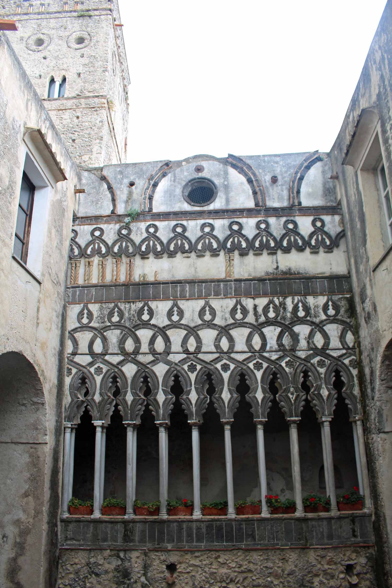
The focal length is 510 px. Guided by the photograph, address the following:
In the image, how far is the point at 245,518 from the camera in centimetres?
796

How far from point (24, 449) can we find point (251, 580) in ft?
13.0

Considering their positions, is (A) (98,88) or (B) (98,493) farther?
(A) (98,88)

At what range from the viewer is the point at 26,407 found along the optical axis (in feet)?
26.2

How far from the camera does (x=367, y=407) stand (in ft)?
26.4

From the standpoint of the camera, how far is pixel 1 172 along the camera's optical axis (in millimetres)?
6711

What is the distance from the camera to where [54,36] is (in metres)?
15.6

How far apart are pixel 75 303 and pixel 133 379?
1778mm

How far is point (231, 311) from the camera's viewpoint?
352 inches

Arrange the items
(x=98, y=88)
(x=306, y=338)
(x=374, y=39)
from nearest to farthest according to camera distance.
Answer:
1. (x=374, y=39)
2. (x=306, y=338)
3. (x=98, y=88)

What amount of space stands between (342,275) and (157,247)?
11.1ft

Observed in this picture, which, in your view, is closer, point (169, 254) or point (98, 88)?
point (169, 254)

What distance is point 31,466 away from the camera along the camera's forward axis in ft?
25.7

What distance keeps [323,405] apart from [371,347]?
1.29 m

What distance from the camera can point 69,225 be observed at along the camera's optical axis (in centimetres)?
966

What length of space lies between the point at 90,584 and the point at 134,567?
2.36 ft

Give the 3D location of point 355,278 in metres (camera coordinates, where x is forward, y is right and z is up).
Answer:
(8.73, 2.71, 0.26)

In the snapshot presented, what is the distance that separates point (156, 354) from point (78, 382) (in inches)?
55.5

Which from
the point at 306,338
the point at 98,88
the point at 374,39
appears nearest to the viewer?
the point at 374,39

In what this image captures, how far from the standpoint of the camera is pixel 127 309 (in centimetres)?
911

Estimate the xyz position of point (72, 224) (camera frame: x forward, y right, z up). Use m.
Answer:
(9.82, -2.37, 1.34)

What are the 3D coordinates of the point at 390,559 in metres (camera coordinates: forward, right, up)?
(7.20, 2.74, -3.73)

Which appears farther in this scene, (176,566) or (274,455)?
(274,455)
